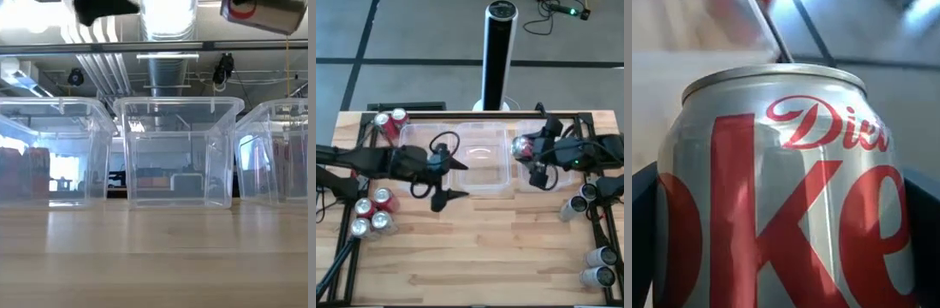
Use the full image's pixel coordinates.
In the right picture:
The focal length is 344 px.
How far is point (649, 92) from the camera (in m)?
0.511
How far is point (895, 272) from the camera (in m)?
0.075
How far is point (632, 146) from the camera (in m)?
0.451
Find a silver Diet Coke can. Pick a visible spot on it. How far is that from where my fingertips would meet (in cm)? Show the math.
Where the fingertips would meet: pixel (782, 180), depth ≈ 10.9 cm
Silver Diet Coke can: pixel (782, 196), depth ≈ 7.1 cm
Forward = object depth - fingertip depth = 7.1 - 10.9 = -3.8 cm
Right of the fingertips ≈ -0.4 cm
Down from the fingertips ≈ -0.3 cm
Total distance = √(forward² + right² + down²) = √((-3.8)² + (-0.4)² + (-0.3)²) = 3.8 cm
